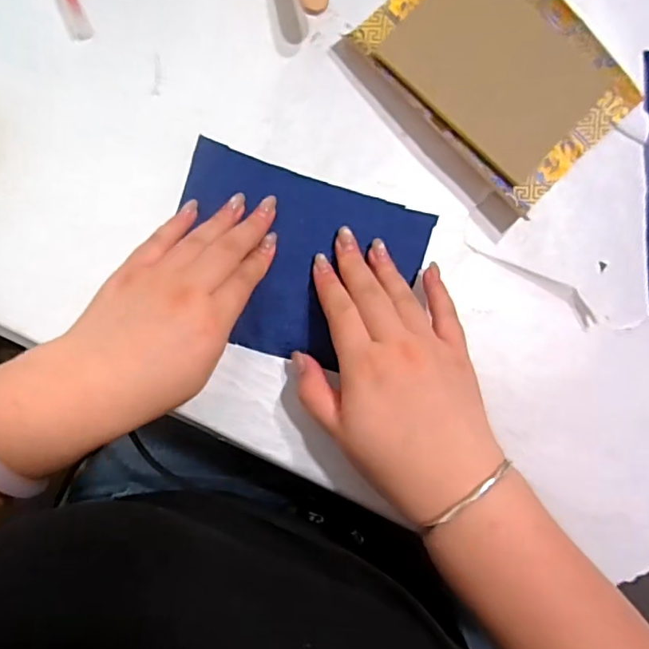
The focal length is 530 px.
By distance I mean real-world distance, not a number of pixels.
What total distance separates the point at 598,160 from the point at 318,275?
0.212 metres

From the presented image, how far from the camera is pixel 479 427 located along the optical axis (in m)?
0.317

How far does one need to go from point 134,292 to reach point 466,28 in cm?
29.2

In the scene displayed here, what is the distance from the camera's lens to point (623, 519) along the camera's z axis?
1.300 ft

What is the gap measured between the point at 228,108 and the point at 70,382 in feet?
0.727

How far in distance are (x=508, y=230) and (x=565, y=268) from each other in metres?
0.048

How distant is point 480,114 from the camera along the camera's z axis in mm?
400

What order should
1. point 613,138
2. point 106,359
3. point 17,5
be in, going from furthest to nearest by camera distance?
point 613,138, point 17,5, point 106,359

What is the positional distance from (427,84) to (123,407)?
0.302 metres

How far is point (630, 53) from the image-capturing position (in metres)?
0.415

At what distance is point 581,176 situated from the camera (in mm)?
406

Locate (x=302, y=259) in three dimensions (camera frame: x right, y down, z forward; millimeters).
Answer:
(-17, -44, 376)

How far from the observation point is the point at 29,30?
36.0cm

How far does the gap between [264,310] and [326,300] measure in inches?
1.86

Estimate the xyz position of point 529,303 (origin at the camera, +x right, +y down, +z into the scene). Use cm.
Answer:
(14.2, -1.3, 39.7)

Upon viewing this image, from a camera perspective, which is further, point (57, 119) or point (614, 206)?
point (614, 206)

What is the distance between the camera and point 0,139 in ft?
1.157

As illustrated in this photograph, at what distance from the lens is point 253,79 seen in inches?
15.16

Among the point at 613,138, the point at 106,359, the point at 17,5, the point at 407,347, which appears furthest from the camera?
the point at 613,138

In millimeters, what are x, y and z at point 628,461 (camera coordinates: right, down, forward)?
(213, 100, 400)

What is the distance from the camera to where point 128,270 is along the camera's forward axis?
12.45 inches

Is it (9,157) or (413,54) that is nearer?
(9,157)
